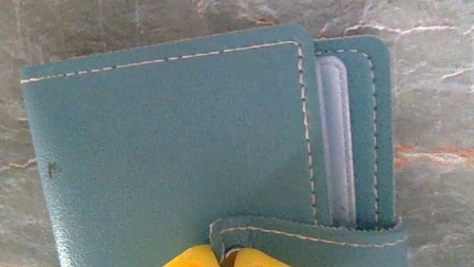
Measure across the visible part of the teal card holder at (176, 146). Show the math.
Physical size ≈ 8.0 cm
Edges: (45, 198), (392, 163)
Size in the image = √((392 − 45)² + (198 − 163)²) = 349 px
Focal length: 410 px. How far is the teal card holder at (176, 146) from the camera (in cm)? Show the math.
Depth = focal length × physical size / size in the image = 410 × 8.0 / 349 = 9.4 cm
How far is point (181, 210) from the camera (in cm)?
9.4
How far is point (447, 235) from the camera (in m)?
0.10
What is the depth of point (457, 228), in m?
0.10
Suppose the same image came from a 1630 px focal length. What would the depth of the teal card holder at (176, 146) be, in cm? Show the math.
Depth = focal length × physical size / size in the image = 1630 × 8.0 / 349 = 37.4 cm
